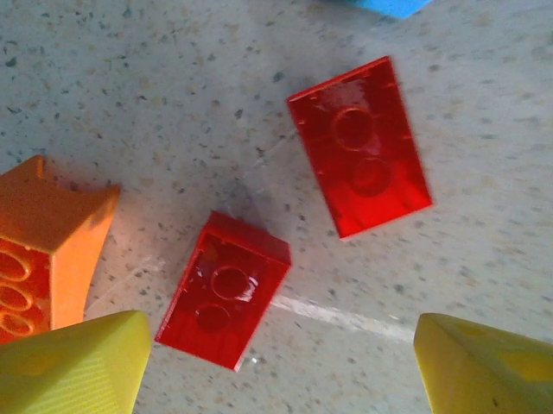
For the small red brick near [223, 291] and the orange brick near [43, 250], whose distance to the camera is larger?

the small red brick

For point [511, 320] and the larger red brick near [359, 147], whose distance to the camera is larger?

point [511, 320]

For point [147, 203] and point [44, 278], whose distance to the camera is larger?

point [147, 203]

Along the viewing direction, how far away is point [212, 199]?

about 12.8 centimetres

